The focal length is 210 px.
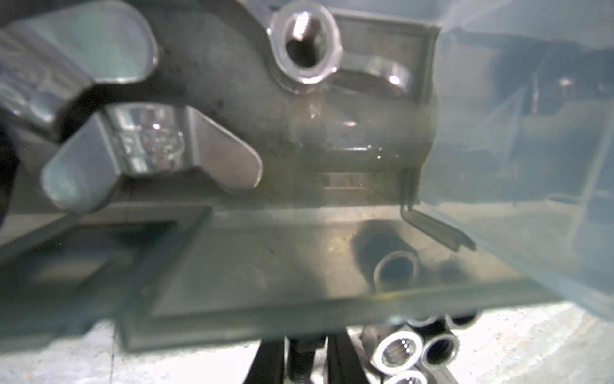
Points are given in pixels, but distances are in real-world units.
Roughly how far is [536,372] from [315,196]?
0.190 meters

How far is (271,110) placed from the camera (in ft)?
0.233

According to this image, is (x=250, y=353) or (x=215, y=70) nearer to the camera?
(x=215, y=70)

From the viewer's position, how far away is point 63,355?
85 mm

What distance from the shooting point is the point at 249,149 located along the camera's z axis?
0.066 m

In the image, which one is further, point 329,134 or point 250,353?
point 250,353

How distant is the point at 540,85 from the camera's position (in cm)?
8.4

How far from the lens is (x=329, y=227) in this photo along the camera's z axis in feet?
0.277

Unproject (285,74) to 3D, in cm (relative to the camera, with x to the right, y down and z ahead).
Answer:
(-0.5, -3.0, 5.6)

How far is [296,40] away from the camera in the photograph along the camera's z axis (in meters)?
0.055

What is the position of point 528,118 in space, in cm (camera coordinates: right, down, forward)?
(9.1, -3.0, 8.7)

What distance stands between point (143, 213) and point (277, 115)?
0.179 ft

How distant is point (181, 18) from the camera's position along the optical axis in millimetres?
60

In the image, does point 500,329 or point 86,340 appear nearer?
point 86,340

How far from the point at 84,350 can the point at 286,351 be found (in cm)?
8.1

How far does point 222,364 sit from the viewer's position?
98 millimetres

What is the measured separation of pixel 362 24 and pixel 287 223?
0.066 meters

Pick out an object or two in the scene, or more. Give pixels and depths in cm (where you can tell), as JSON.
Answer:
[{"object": "case wall", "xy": [299, 299]}, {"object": "wing nut", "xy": [149, 139], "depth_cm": 5.3}, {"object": "black screw", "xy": [301, 361], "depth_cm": 8.5}, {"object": "silver nut", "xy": [304, 50], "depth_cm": 5.7}]
